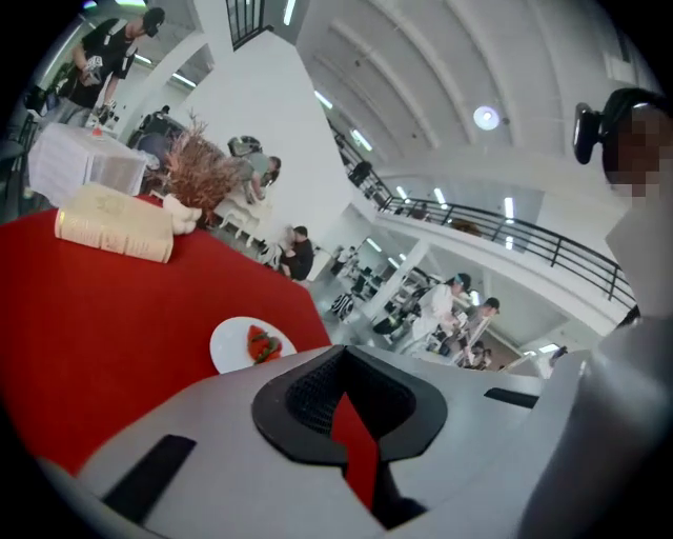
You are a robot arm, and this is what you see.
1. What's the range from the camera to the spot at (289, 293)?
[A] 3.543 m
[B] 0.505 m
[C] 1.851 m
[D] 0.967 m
B
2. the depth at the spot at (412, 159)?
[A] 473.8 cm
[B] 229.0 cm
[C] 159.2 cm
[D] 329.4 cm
A
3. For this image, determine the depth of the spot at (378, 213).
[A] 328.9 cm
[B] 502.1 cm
B
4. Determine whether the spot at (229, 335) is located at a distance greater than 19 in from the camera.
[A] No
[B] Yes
A
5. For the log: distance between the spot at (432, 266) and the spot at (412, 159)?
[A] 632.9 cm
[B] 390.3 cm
B
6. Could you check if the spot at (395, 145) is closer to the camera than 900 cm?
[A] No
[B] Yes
B
